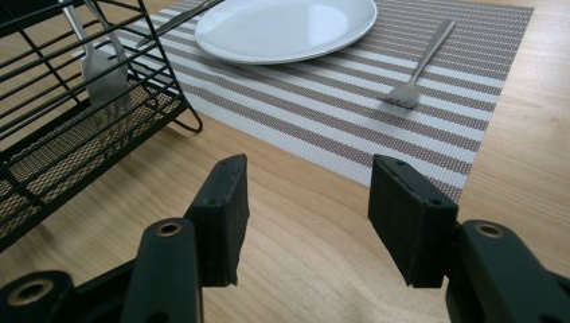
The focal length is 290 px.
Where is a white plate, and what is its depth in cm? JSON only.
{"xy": [252, 31], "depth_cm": 33.5}
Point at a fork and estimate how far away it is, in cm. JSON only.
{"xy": [402, 97], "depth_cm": 22.9}
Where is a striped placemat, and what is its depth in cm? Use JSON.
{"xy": [303, 104], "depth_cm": 24.2}
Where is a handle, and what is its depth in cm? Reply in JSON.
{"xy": [444, 30], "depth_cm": 29.2}
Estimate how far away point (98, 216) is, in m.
0.191
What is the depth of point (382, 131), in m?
0.211
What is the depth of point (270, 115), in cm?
23.7
